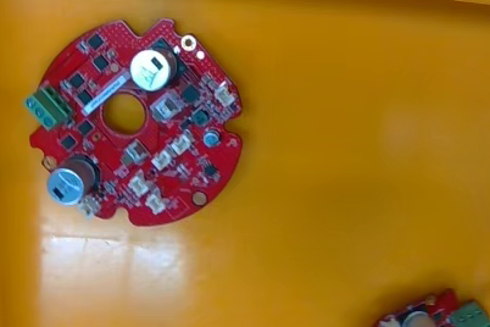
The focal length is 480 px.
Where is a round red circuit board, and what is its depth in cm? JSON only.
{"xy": [183, 151], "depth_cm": 20.8}
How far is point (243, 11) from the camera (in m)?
0.20
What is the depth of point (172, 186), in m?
0.22
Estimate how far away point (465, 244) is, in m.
0.26
